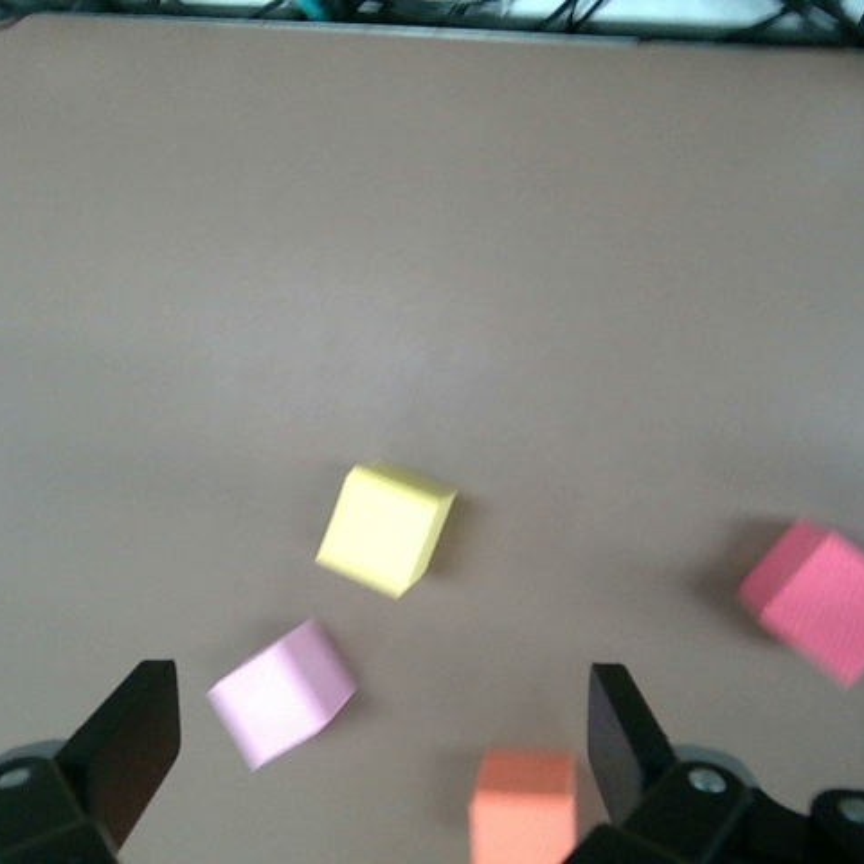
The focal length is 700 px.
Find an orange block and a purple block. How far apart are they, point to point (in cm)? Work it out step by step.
Orange block: pixel (522, 810), depth ≈ 42.5 cm
Purple block: pixel (290, 688), depth ≈ 46.1 cm
Offset in the image plane ≈ 16.2 cm
Depth offset = 46.1 − 42.5 = 3.6 cm
Straight-line distance = √(offset in the image plane² + depth offset²) = √(16.2² + 3.6²) = 16.6 cm
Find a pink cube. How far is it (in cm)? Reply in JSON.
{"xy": [814, 593], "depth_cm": 38.5}
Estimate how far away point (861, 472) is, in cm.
43.3
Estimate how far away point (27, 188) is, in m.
0.56
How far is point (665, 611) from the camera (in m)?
0.46
